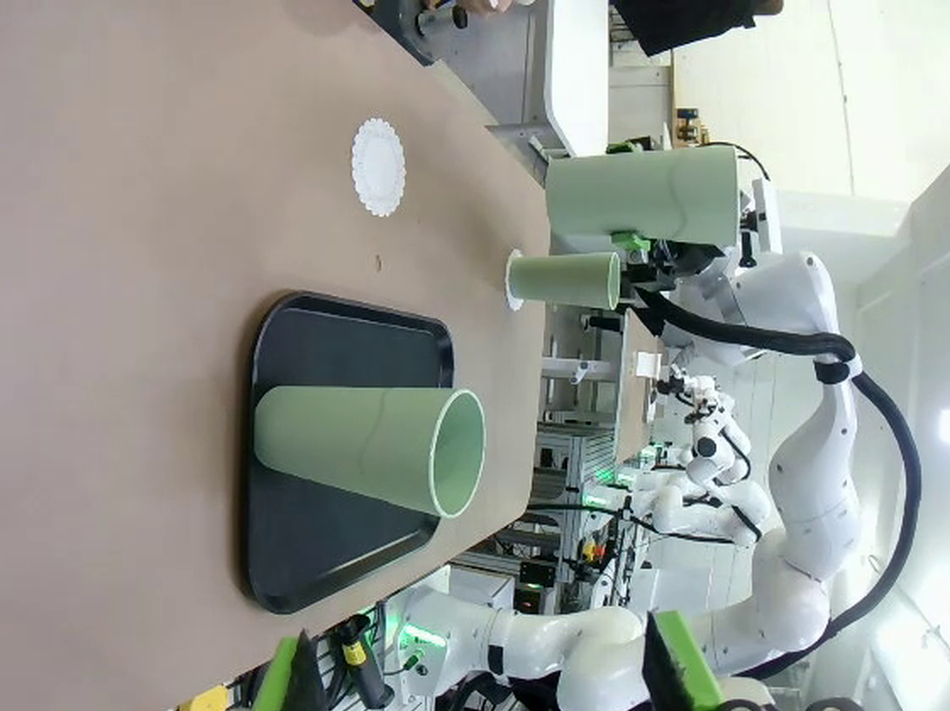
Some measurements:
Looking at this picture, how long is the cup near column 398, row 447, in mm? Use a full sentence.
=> The object referred to as the cup near column 398, row 447 is roughly 170mm long.
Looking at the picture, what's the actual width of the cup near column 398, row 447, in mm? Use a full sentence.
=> To fit around the cup near column 398, row 447, the fingers should spread 71mm.
